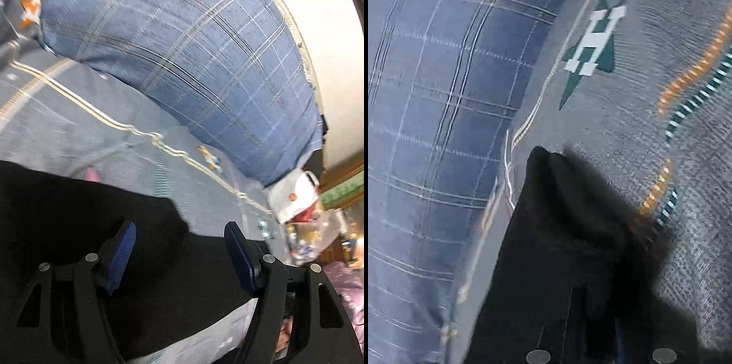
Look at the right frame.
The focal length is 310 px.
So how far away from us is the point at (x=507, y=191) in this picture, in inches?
Approx. 11.8 in.
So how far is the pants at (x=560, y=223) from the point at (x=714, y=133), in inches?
Approx. 3.3 in.
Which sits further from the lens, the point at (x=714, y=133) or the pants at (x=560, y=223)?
The pants at (x=560, y=223).
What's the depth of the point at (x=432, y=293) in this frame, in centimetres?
Approx. 51.5 cm.
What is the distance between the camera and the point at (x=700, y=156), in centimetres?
Approx. 10.6 cm.
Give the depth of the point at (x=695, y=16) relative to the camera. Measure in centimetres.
Approx. 12.3 cm.
